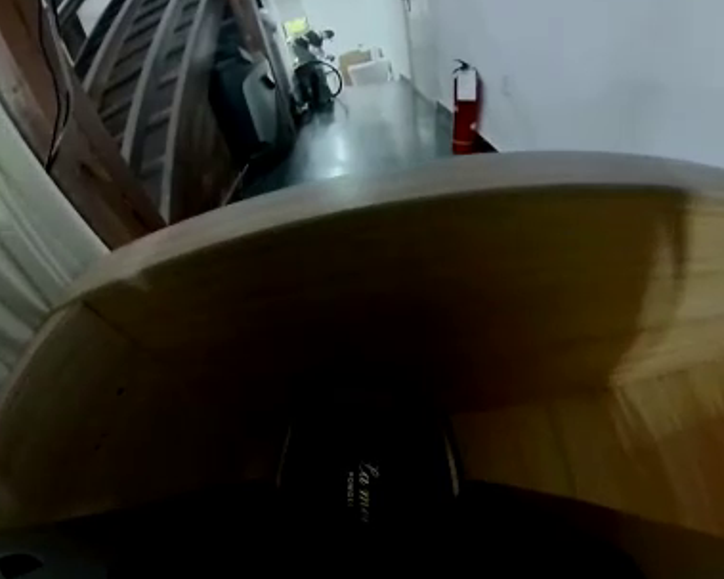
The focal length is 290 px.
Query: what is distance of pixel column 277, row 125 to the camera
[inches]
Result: 71.4
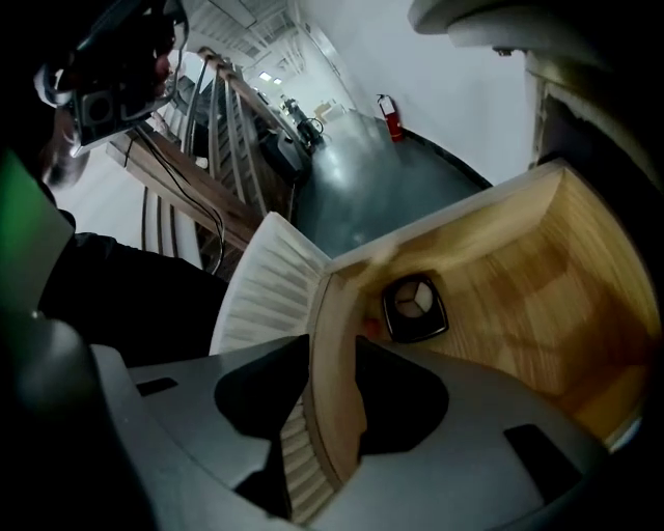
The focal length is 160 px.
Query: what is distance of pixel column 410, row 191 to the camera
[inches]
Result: 36.5
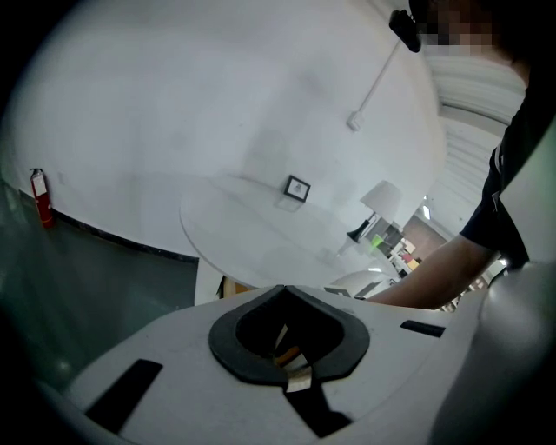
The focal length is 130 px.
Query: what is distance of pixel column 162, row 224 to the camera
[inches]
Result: 24.9
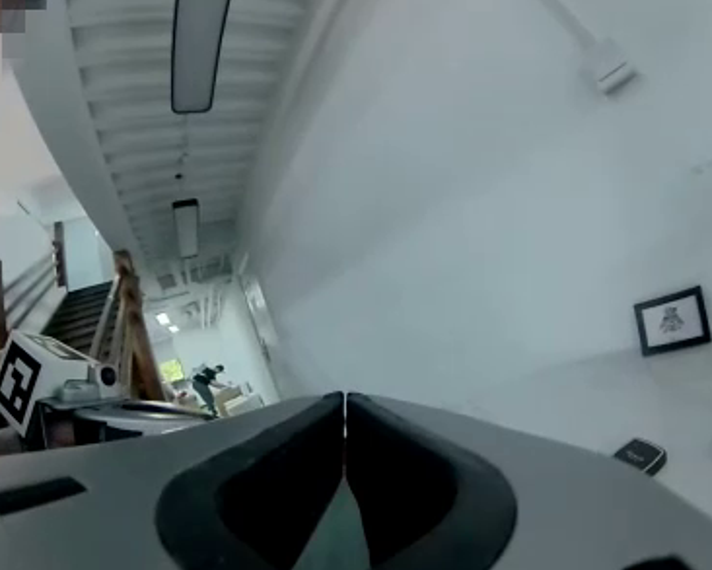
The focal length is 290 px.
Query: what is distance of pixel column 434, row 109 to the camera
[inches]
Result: 31.3
